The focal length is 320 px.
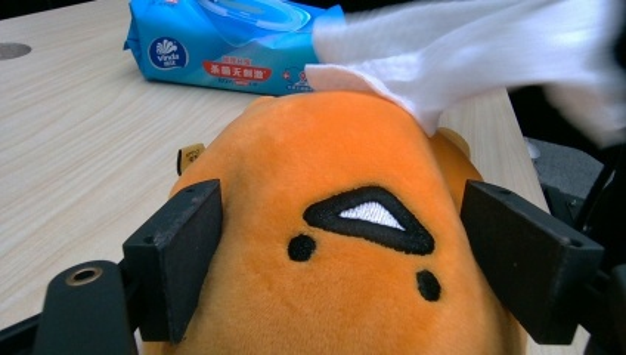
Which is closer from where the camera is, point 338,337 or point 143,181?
point 338,337

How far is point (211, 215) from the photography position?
8.4cm

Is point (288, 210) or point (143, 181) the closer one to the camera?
point (288, 210)

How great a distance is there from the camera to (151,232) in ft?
0.21

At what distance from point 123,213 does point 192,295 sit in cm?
13.9

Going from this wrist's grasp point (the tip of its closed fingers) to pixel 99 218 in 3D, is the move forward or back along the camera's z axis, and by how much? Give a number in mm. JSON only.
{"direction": "forward", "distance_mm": 67}

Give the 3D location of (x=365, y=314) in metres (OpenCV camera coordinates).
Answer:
(0.011, 0.030, 0.070)

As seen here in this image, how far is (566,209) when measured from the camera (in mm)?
1246

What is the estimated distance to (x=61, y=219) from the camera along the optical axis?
17.7 cm

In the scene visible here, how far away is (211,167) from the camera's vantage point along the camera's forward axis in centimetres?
10.5

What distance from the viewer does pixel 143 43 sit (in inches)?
10.97

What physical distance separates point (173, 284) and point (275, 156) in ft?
0.15

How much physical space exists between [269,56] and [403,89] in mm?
177

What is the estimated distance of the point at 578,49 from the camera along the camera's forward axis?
126 millimetres

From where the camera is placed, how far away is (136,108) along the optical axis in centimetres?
26.9

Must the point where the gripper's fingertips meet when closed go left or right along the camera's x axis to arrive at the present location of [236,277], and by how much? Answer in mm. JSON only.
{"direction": "left", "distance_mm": 28}

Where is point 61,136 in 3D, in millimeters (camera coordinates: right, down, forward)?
(-182, -30, 230)

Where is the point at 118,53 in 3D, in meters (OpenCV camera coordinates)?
(-0.212, -0.135, 0.347)

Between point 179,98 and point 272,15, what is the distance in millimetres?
119

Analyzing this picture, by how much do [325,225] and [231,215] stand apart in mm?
28

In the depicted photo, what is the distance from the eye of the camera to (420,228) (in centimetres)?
8.2

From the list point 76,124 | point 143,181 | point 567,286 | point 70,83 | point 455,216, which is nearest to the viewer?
point 567,286

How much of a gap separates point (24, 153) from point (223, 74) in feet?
0.52

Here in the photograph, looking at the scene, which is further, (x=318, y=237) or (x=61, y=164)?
(x=61, y=164)

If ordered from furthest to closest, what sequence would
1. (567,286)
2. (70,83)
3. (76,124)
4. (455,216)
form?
1. (70,83)
2. (76,124)
3. (455,216)
4. (567,286)

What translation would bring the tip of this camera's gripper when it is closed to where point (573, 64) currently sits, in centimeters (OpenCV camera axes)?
(9.5, -5.3, 1.4)

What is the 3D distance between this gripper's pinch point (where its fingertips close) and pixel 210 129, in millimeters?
178
